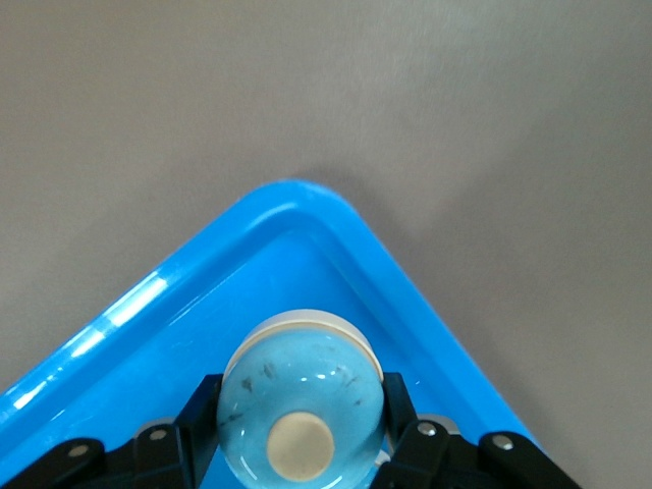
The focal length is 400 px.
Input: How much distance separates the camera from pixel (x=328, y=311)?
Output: Its depth is about 21.5 centimetres.
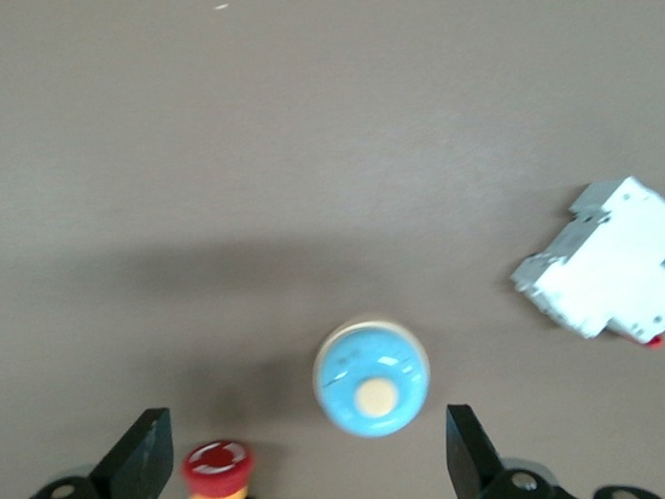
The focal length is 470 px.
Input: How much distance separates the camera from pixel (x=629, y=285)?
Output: Its depth is about 23.5 centimetres.
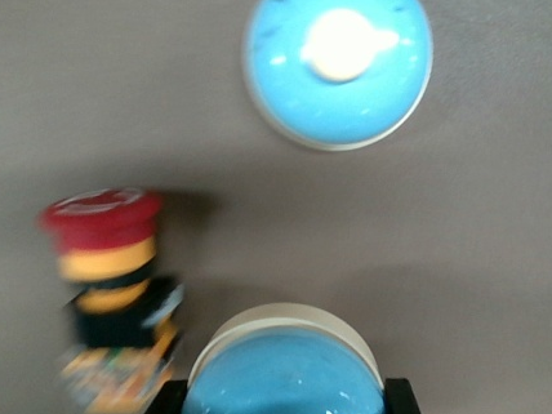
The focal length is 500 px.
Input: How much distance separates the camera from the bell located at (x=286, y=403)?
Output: Its depth is about 12.1 centimetres.
